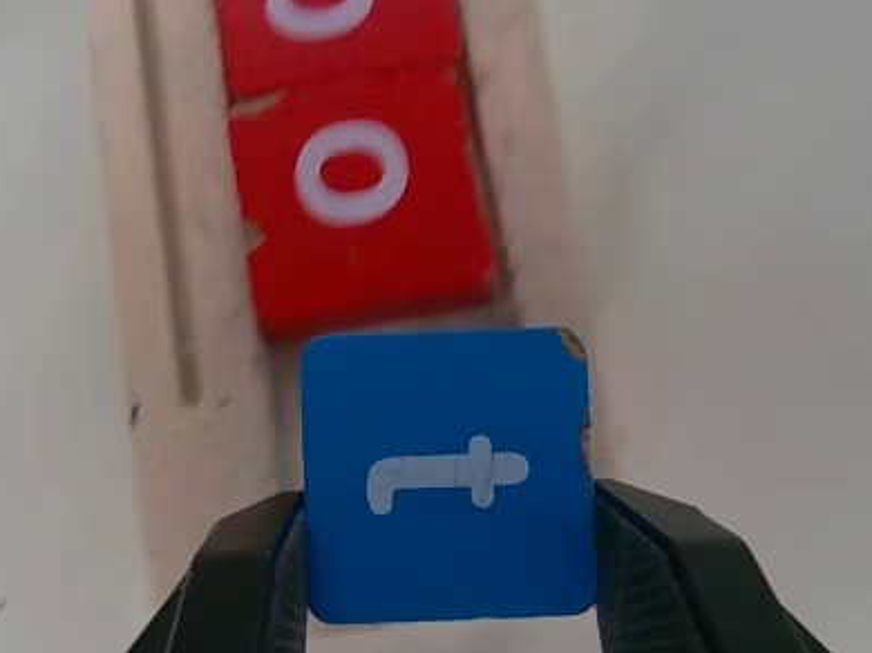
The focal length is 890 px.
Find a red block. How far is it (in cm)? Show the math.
Pixel: (365, 213)
Edge pixels: (248, 222), (476, 179)
Size in the image = √((476 − 248)² + (222 − 179)²) = 232 px
True size ≈ 3.0 cm
Depth = focal length × true size ÷ size in the image = 890 × 3.0 ÷ 232 = 11.5 cm
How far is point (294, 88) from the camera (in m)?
0.118
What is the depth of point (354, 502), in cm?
9.4
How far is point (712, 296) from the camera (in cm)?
11.6
